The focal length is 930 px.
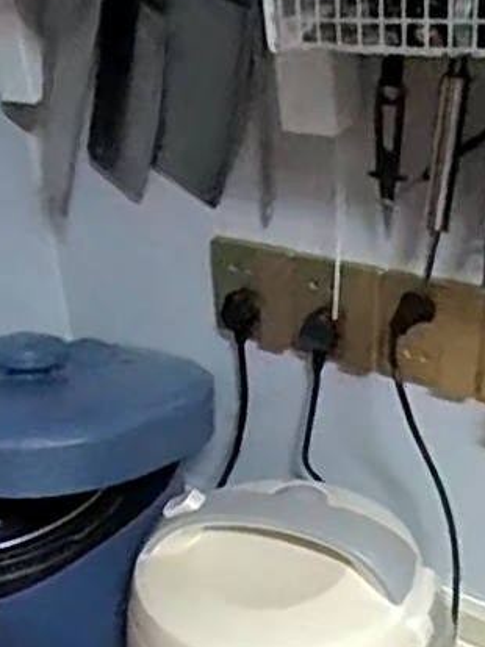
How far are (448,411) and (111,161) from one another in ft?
1.180

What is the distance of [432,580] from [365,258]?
0.248 metres

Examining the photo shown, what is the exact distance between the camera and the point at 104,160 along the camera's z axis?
838 millimetres

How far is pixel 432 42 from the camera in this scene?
1.658ft

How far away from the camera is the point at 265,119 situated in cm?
74.1

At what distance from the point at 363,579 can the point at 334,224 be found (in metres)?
0.277

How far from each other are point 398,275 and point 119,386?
26.9cm

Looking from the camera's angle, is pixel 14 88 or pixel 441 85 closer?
pixel 441 85

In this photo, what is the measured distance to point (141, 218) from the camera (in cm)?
86.4

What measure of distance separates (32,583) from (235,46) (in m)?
0.437

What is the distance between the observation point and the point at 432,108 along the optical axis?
2.111ft

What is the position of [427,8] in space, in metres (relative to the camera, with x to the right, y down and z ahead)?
(0.090, -0.153, 0.498)

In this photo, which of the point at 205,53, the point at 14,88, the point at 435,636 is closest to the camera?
the point at 435,636

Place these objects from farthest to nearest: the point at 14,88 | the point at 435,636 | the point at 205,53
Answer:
the point at 14,88 → the point at 205,53 → the point at 435,636

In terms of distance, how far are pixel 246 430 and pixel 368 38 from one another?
1.440 feet

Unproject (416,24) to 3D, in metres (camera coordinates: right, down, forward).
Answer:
(0.086, -0.148, 0.504)

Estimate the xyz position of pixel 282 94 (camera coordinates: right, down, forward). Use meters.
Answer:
(0.027, -0.158, 0.692)

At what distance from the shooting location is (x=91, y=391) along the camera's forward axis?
0.833m

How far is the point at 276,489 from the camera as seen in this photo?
721 mm

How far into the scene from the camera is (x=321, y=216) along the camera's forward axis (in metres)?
0.748

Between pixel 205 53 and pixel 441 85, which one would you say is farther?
pixel 205 53

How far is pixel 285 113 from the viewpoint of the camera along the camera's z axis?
2.291ft
